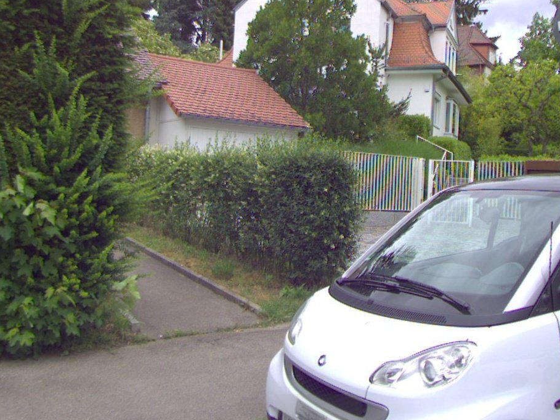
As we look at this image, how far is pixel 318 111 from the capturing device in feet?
52.3

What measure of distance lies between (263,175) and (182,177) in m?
2.53

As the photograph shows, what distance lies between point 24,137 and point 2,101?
300 mm

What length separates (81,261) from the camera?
4.96 meters

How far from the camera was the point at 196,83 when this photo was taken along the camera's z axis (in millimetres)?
14445

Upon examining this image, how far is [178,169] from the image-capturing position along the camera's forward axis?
31.5 ft

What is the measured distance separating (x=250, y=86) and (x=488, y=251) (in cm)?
1210

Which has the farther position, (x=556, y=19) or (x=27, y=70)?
(x=556, y=19)

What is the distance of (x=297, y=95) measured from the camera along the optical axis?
20293 mm

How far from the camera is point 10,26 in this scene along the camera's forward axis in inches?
177

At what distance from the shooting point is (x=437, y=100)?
29.7 m

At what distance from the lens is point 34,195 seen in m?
4.77

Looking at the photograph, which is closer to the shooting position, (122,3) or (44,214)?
(44,214)

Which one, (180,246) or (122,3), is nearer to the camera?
(122,3)

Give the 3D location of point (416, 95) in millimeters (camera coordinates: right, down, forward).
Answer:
(6143, -4978, 27316)

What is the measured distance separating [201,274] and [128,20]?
10.4ft

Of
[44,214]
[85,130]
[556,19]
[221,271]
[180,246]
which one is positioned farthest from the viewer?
[180,246]

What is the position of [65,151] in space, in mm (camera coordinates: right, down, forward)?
(-1639, -426, 4585)

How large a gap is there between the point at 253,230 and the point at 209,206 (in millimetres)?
1423

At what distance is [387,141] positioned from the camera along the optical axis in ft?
60.5

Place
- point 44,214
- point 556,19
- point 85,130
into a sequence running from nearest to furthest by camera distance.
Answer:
point 44,214, point 85,130, point 556,19

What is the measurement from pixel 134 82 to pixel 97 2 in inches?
29.2

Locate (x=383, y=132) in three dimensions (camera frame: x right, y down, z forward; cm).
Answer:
(344, -249, 2021)
